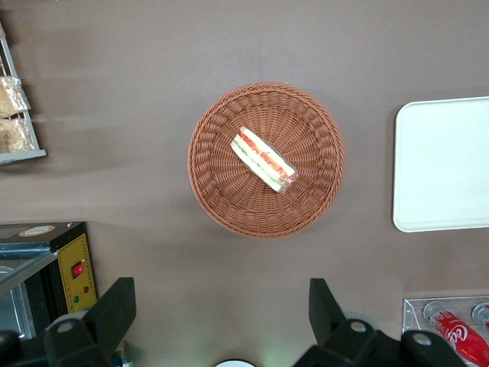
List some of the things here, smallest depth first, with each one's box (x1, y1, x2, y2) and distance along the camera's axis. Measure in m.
1. black and yellow machine: [0, 222, 97, 339]; 0.519 m
2. brown wicker basket: [188, 83, 345, 239]; 0.571 m
3. packaged bread: [0, 119, 35, 153]; 0.574 m
4. red cola bottle: [423, 301, 489, 367]; 0.575 m
5. white rectangular tray: [393, 97, 489, 232]; 0.597 m

